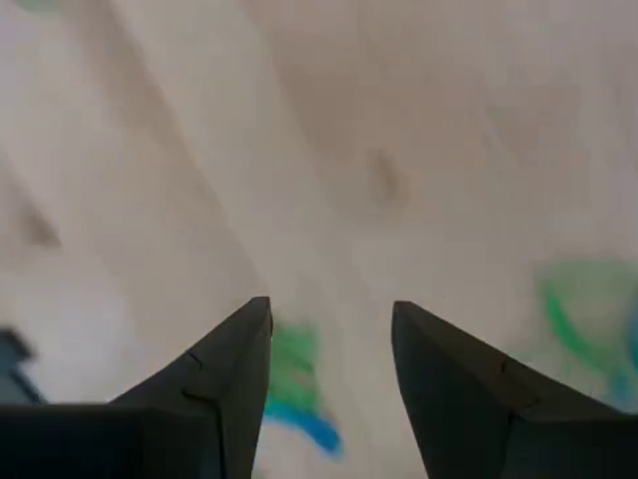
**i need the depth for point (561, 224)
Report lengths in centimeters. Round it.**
About 17 cm.

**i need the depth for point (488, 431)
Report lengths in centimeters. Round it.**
About 7 cm.

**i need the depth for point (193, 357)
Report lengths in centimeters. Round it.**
About 7 cm.

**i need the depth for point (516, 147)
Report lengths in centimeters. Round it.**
About 16 cm.

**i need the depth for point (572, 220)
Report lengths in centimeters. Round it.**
About 17 cm.

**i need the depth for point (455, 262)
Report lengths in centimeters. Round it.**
About 18 cm.

